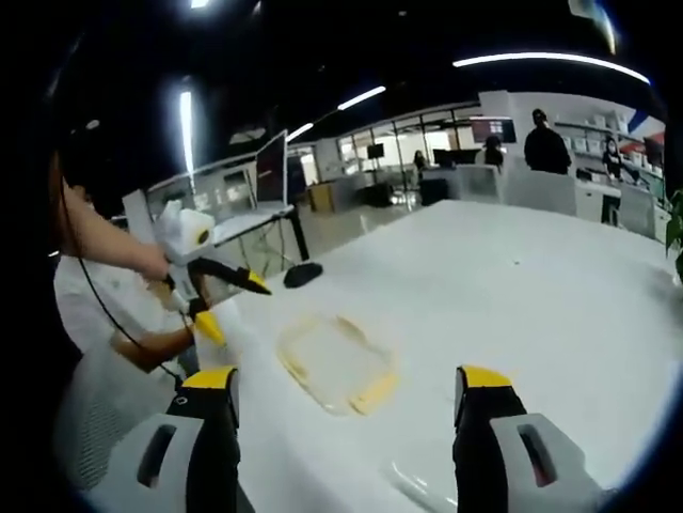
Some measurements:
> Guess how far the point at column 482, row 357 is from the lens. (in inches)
9.1 in.
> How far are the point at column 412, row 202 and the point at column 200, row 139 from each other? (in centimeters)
462.0 cm.
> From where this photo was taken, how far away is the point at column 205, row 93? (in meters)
2.200 m.
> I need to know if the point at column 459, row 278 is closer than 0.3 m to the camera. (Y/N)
N.
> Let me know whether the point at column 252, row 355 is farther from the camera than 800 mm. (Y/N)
N.
